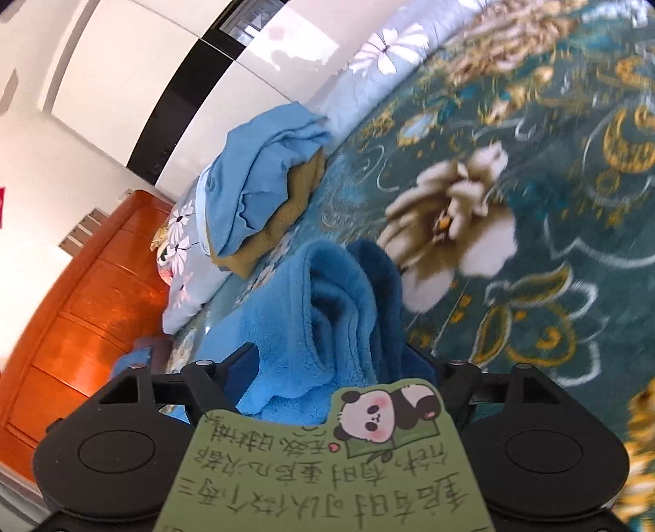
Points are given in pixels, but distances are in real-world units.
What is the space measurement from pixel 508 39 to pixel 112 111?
2.303 meters

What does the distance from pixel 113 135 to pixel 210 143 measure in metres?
0.811

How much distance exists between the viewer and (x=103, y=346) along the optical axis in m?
0.925

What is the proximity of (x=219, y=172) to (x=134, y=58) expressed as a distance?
5.831 feet

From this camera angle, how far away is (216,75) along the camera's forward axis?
1.483 meters

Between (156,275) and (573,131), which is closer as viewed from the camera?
(573,131)

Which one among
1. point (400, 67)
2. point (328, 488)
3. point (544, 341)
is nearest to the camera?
point (328, 488)

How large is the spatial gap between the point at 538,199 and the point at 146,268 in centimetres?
156.3

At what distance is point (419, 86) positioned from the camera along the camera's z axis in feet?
1.460

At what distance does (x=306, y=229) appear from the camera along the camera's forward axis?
49.8 centimetres

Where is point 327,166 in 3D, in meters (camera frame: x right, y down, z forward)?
(-0.011, -0.215, 0.596)

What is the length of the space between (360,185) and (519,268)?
294mm

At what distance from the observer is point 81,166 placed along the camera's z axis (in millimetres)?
1502

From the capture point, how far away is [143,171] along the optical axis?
183.3cm

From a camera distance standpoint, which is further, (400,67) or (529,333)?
(400,67)

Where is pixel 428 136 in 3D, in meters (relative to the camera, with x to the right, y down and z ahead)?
(0.115, -0.163, 0.329)

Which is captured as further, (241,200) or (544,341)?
(241,200)

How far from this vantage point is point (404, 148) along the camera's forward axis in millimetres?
363

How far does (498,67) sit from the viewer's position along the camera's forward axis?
273 mm

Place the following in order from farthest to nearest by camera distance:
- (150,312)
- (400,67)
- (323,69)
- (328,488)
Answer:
(323,69)
(150,312)
(400,67)
(328,488)

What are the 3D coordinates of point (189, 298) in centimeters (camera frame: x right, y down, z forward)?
(-45.0, 8.2, 88.2)

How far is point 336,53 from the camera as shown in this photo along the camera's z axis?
146.5 centimetres

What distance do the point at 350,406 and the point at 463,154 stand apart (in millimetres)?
267
